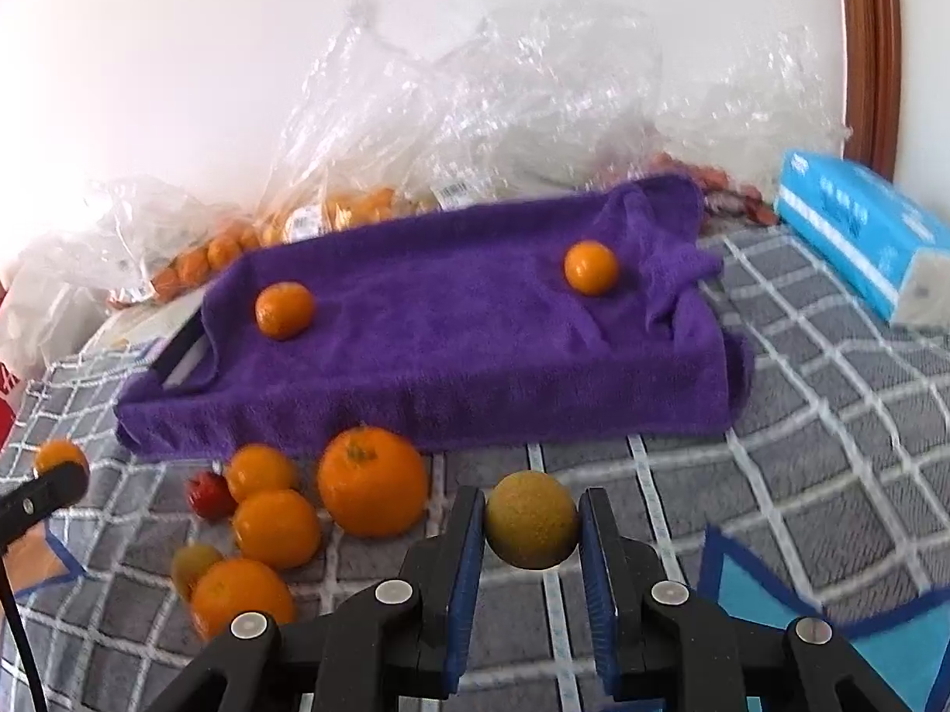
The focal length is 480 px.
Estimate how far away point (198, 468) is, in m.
0.207
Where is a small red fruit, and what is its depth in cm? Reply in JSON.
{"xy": [209, 493], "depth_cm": 17.8}
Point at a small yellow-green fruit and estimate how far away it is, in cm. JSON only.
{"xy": [533, 520], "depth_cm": 10.4}
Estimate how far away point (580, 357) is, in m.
0.187
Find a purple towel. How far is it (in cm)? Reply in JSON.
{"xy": [446, 334], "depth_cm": 26.6}
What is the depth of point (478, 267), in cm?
32.7
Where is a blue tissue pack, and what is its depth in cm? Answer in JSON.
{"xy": [872, 237], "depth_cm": 22.4}
